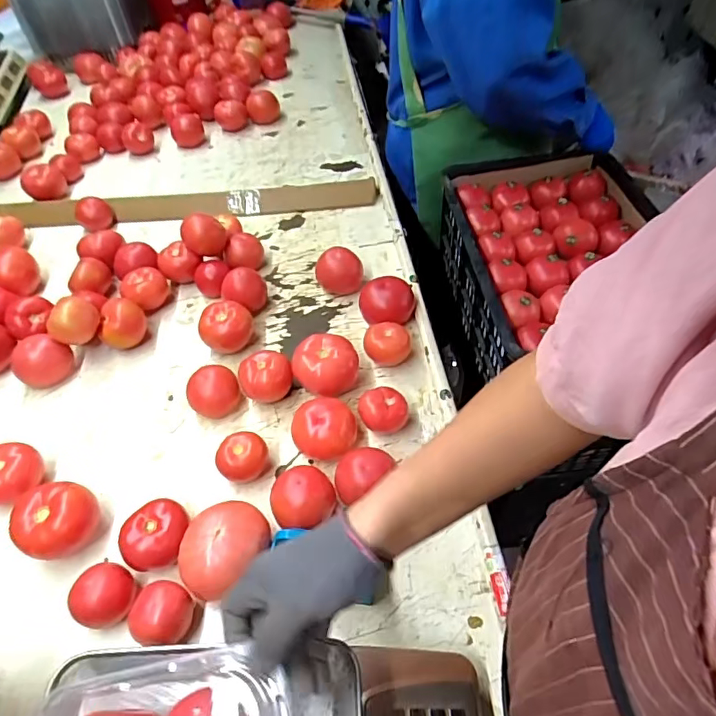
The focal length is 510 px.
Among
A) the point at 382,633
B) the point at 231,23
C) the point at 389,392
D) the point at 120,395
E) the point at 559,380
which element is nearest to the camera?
the point at 559,380

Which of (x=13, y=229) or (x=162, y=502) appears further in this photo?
(x=13, y=229)

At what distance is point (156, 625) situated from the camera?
499 mm

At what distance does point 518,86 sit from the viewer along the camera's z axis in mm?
775

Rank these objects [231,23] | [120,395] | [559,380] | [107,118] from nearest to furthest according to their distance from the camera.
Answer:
1. [559,380]
2. [120,395]
3. [107,118]
4. [231,23]

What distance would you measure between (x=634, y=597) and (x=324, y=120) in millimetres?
1223

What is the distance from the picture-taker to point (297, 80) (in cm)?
133.4

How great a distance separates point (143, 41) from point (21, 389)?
4.201ft

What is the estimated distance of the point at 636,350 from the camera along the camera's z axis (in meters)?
0.25

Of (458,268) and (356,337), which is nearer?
(356,337)

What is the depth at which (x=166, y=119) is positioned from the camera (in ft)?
3.95

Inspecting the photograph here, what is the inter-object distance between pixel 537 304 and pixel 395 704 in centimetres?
55.0

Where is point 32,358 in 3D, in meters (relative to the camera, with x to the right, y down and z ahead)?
(-0.449, 0.001, 0.709)

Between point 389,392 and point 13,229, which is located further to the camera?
point 13,229

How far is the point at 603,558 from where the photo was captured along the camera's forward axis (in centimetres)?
22.2

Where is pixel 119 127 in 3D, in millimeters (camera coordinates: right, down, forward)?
(-537, -519, 1139)

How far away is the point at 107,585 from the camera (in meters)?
0.52

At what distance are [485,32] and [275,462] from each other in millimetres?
720

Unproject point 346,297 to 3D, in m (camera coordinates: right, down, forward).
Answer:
(-0.017, -0.097, 0.810)

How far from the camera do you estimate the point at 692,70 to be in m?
1.65

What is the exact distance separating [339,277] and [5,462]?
0.50 m

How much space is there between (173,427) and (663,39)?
2.09 metres

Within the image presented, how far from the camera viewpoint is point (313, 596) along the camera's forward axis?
1.051ft
